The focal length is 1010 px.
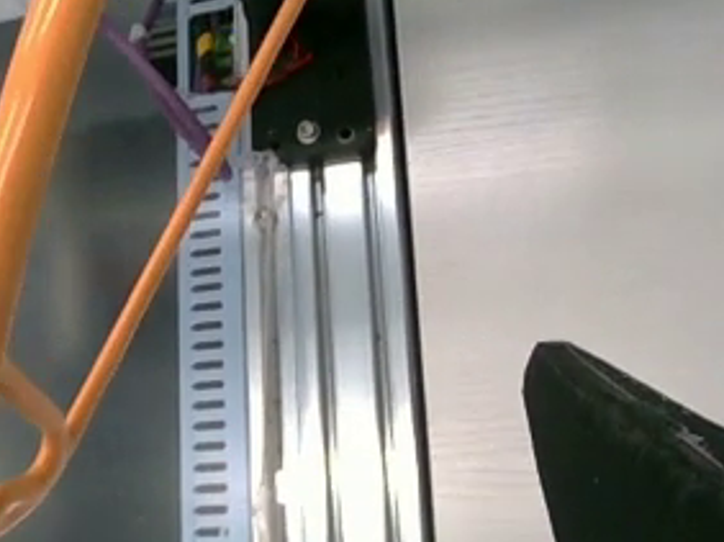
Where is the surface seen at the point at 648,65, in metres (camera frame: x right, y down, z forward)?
(0.147, -0.107, 0.536)

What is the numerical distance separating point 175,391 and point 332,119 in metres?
0.173

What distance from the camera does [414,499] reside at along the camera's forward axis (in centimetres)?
50.9

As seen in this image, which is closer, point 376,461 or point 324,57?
point 376,461

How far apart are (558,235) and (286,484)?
0.189 metres

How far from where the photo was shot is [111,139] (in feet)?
1.973

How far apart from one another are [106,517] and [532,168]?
296 millimetres

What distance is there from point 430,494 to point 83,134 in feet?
0.980

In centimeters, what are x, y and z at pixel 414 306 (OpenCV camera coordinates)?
(2.6, 1.9, 53.9)

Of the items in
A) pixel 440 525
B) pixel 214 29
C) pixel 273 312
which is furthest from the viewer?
pixel 214 29

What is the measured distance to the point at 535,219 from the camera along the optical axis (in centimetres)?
53.1

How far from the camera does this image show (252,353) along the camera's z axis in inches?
21.51

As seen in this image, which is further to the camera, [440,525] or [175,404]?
[175,404]

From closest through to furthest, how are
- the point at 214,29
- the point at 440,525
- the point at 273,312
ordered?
1. the point at 440,525
2. the point at 273,312
3. the point at 214,29

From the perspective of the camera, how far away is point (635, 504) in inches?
4.54

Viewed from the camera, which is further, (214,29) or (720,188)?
(214,29)

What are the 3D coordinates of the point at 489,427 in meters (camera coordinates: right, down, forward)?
(0.061, 0.077, 0.511)

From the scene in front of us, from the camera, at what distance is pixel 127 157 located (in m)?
0.596

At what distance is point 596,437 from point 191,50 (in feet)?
1.694

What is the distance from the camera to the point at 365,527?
20.11 inches

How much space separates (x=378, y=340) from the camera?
21.02 inches

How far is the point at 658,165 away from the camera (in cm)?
52.3

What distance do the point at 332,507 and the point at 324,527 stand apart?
0.036 feet
